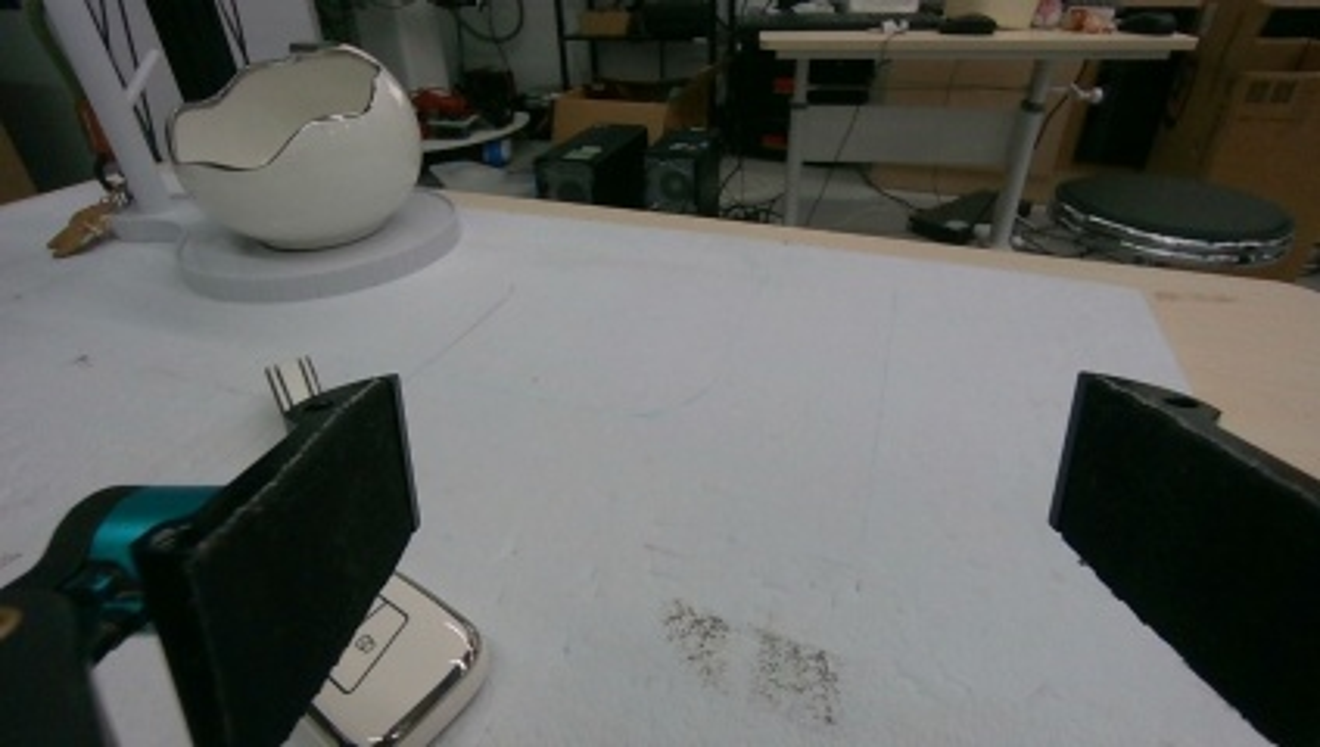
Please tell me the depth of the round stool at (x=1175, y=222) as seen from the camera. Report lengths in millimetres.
823 millimetres

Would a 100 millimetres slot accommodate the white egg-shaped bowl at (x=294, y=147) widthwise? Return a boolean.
False

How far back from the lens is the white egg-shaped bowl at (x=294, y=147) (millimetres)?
347 millimetres

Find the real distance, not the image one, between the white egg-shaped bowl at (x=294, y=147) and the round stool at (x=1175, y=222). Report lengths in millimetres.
951 millimetres

